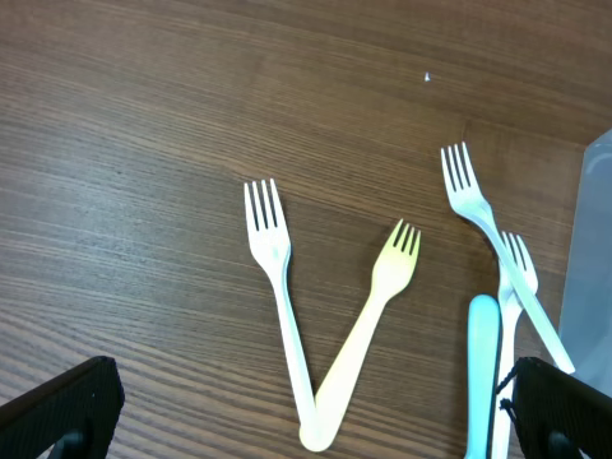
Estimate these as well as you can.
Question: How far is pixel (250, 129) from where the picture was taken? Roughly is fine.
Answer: Close to 30 cm.

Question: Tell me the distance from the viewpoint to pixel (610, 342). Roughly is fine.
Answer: Pixel (610, 342) sits about 24 cm away.

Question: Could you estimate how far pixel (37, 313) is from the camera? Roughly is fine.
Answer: It's roughly 26 cm from the lens.

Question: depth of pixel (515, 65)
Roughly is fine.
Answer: I'd estimate 33 cm.

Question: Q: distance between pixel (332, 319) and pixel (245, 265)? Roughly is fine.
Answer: The distance is about 7 cm.

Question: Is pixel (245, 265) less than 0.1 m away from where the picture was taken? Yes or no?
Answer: No.

